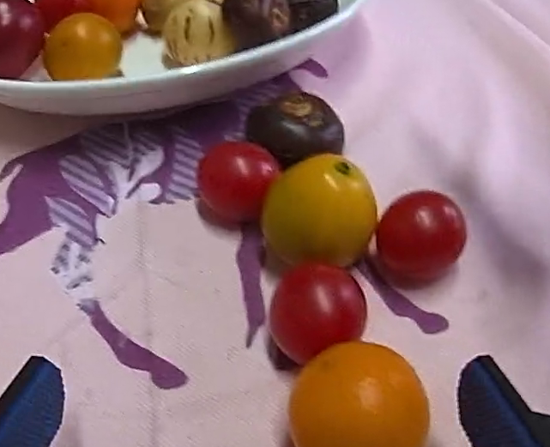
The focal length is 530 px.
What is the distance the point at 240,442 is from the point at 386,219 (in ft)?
0.271

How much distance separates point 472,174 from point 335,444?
14.1cm

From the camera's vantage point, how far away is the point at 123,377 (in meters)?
0.150

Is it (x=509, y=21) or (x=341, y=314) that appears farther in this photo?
(x=509, y=21)

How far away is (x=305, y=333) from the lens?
0.141 metres

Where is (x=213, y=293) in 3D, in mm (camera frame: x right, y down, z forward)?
(-20, 23, 173)

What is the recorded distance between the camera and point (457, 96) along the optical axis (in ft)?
0.833

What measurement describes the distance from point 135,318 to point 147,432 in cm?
4.0

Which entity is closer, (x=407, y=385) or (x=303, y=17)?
(x=407, y=385)

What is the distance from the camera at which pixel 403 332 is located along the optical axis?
163 mm

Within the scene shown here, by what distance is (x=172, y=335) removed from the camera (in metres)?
0.161

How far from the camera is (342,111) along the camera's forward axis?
0.788 ft

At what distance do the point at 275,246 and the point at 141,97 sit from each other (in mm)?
85

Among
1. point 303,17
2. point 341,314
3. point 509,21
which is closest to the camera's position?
point 341,314

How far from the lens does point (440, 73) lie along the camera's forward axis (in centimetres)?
26.9

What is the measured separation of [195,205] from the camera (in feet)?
0.655

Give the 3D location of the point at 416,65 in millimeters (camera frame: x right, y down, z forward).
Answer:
(78, -86, 273)

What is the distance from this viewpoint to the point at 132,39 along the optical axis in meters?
0.272

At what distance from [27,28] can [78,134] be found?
55mm

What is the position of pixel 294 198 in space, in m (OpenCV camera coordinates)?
(0.006, -0.008, 0.161)

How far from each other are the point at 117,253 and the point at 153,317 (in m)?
0.032

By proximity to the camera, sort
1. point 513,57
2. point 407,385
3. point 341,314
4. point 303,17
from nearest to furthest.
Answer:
1. point 407,385
2. point 341,314
3. point 303,17
4. point 513,57

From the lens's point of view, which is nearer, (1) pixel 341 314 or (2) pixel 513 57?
(1) pixel 341 314
